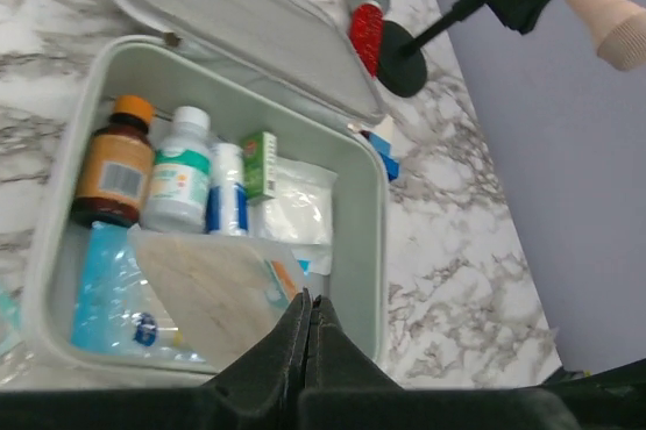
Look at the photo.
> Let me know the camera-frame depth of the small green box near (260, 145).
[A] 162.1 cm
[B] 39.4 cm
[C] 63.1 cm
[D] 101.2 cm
B
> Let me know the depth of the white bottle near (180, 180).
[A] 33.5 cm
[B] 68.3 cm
A
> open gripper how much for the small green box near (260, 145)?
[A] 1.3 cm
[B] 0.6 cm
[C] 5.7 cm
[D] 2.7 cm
D
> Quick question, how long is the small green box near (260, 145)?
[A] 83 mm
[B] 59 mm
B
